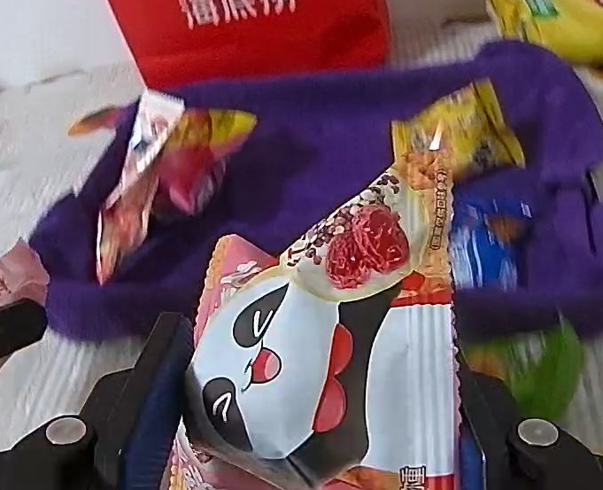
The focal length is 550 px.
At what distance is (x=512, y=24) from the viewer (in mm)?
401

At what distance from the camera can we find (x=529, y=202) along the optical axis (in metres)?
0.306

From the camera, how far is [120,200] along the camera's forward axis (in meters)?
0.306

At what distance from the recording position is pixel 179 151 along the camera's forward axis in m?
0.338

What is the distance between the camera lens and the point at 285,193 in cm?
36.0

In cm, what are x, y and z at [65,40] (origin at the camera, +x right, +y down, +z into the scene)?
(-27.7, -23.3, 56.2)

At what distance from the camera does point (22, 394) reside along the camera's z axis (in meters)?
0.290

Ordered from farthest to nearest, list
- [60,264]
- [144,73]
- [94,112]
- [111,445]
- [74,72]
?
[74,72]
[94,112]
[144,73]
[60,264]
[111,445]

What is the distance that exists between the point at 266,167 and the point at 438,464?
1.042ft

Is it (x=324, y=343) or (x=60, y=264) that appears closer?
(x=324, y=343)

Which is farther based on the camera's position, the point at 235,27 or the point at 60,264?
the point at 235,27

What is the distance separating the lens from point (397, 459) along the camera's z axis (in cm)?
8.0

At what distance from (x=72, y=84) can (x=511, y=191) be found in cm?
49.0

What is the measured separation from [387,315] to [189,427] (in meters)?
0.043

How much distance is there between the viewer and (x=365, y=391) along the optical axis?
0.087 meters

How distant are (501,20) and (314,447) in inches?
17.27

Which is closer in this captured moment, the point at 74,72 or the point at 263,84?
the point at 263,84

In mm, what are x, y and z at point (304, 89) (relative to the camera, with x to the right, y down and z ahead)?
(2, -117, 398)

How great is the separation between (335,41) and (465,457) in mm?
394

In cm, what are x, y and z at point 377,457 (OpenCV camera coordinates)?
(1.2, 3.4, 8.1)

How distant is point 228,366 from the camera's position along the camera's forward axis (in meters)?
0.096

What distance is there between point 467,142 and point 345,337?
0.803 feet

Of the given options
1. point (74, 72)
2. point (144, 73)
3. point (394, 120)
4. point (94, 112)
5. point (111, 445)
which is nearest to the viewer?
point (111, 445)
